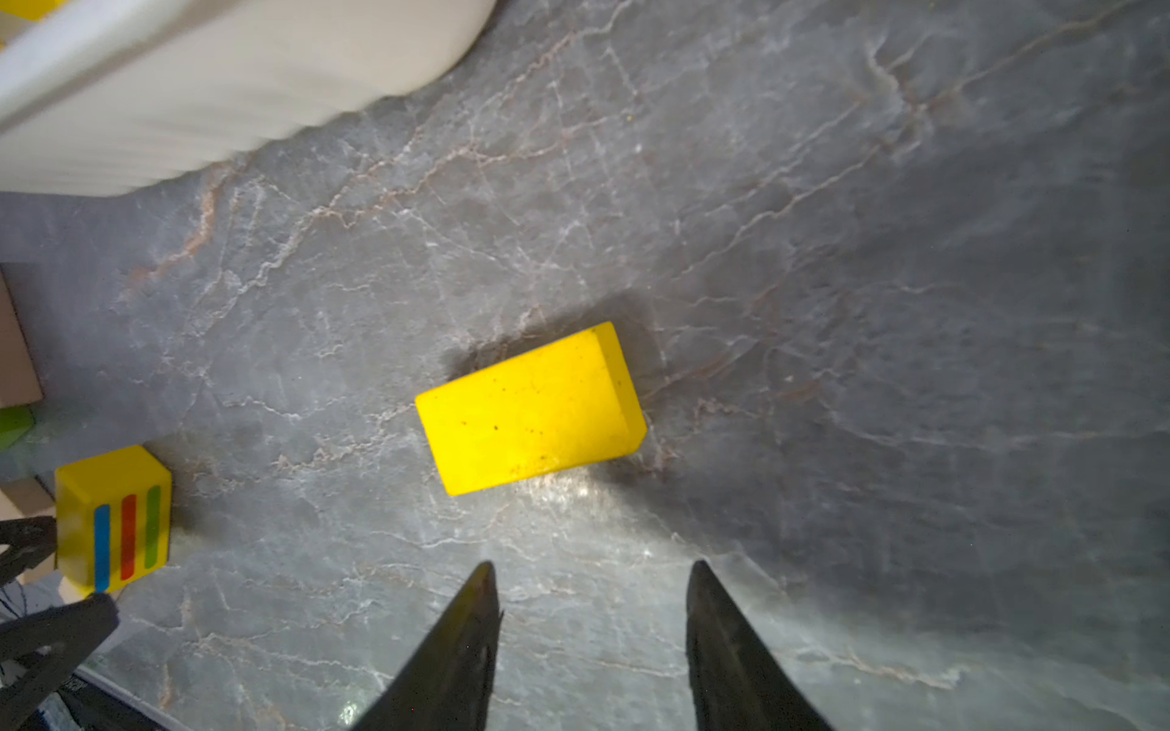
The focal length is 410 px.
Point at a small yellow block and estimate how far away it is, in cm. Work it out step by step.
Position in the image: (546, 412)
Opposite edges: (512, 358), (551, 472)
Size in the image = sqrt((551 - 512)^2 + (472 - 358)^2) = 120 px
Real size ≈ 2.9 cm
Depth = focal length * real size / size in the image = 410 * 2.9 / 120 = 9.9 cm
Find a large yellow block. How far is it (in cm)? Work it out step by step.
Position in the image: (111, 488)
Opposite edges: (113, 452), (115, 589)
Size in the image = sqrt((115 - 113)^2 + (589 - 452)^2) = 137 px
Real size ≈ 6.2 cm
Depth = focal length * real size / size in the image = 410 * 6.2 / 137 = 18.6 cm
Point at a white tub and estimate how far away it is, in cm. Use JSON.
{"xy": [144, 87], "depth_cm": 8.4}
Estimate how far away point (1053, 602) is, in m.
0.086
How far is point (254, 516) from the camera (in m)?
0.182
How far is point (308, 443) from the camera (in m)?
0.160
